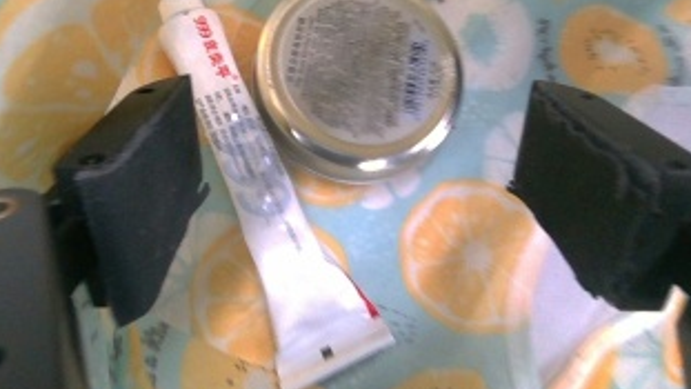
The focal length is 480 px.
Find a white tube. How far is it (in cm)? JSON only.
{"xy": [332, 330], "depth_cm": 14.2}
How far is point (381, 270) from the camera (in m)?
0.16
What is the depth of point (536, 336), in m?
0.16
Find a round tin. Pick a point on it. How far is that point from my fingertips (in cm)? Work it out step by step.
Where the fingertips would meet: pixel (347, 134), depth ≈ 10.8 cm
Round tin: pixel (356, 72), depth ≈ 15.5 cm
Ahead = object depth - fingertip depth = 15.5 - 10.8 = 4.7 cm
Right of the fingertips ≈ 0.5 cm
Down from the fingertips ≈ -2.2 cm
Total distance = √(ahead² + right² + down²) = √(4.7² + 0.5² + (-2.2)²) = 5.2 cm
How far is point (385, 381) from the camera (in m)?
0.15
